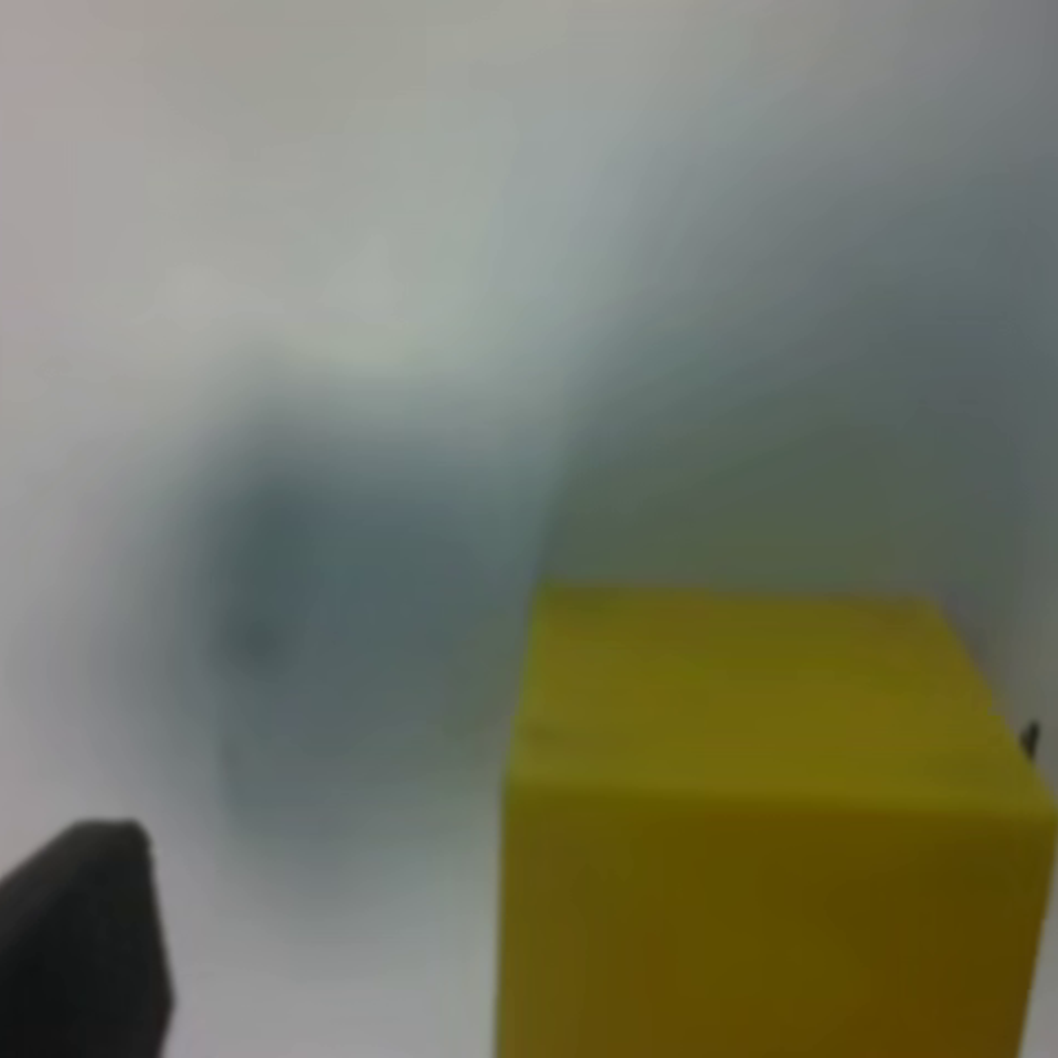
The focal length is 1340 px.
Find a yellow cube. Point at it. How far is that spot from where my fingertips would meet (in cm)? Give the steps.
Where the fingertips would meet: at (600, 867), depth ~ 12.0 cm
Yellow cube: at (780, 827), depth ~ 9.9 cm
Ahead = object depth - fingertip depth = 9.9 - 12.0 = -2.1 cm
Right of the fingertips ~ 1.3 cm
Down from the fingertips ~ -0.8 cm
Straight-line distance = sqrt(ahead**2 + right**2 + down**2) = sqrt((-2.1)**2 + 1.3**2 + (-0.8)**2) = 2.6 cm
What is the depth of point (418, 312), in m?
0.129
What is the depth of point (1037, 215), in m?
0.125
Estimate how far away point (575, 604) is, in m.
0.133
